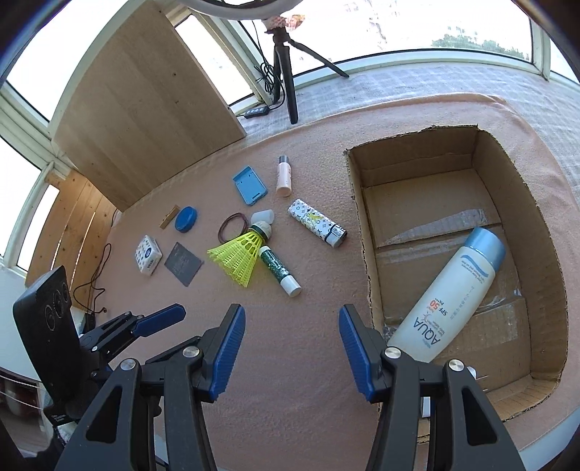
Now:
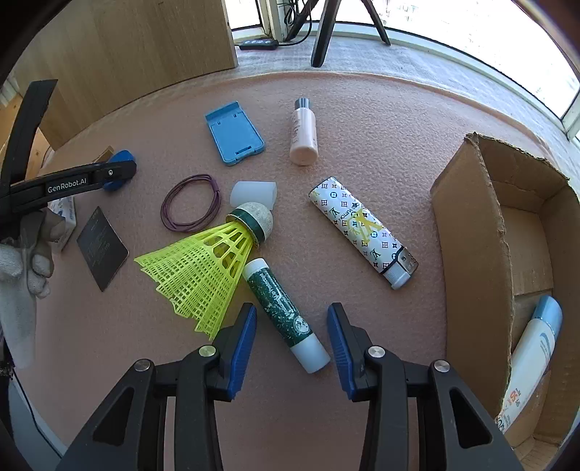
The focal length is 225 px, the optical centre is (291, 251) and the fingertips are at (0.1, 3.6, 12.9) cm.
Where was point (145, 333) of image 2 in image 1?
[213, 299]
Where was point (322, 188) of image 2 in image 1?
[292, 206]
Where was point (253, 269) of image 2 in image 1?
[262, 250]
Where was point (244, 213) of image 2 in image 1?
[255, 226]
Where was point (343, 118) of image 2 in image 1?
[308, 160]
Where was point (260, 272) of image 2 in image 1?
[265, 251]
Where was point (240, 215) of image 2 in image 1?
[253, 227]
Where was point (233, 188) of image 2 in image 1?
[252, 216]
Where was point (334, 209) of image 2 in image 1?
[298, 215]
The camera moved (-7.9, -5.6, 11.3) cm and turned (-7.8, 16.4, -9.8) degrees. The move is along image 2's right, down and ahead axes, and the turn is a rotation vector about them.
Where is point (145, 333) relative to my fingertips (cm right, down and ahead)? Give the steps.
Match in image 1: (213, 299)
Lens distortion: too large to triangulate
Estimated depth ≈ 12.8 cm
Right of the camera ≈ -10.4 cm
Down from the camera ≈ 5.9 cm
Offset = (right, down, depth) − fingertips = (-10.4, 5.9, 12.8) − (0.1, 3.6, 12.9) = (-10.5, 2.3, -0.1) cm
Between the fingers? no
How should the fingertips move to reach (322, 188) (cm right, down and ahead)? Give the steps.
Match in image 1: (292, 206)
Lens distortion: small
With the camera's turn undone = (292, 206) rotated by (7.8, -16.4, 9.8) degrees = (236, 166)
Shift in x = 236 − 322 = -86 px
Pixels from centre = 236 − 291 = -55 px
Depth = (focal length × move right − pixels from centre × move ahead) ÷ shift = (225 × (-7.9) − (-55) × 11.3) ÷ (-86) = (-1777.5 − (-621.5)) ÷ (-86) = -1156 ÷ (-86) = 13.4 cm
Right of the camera = (x − centre x) × depth ÷ focal length = (322 − 291) × 13.4 ÷ 225 = 1.8 cm
Down from the camera = (y − centre y) × depth ÷ focal length = (188 − 251) × 13.4 ÷ 225 = -3.8 cm
Offset = (right, down, depth) − fingertips = (1.8, -3.8, 13.4) − (0.1, 3.6, 12.9) = (1.7, -7.4, 0.5) cm
Between the fingers? no
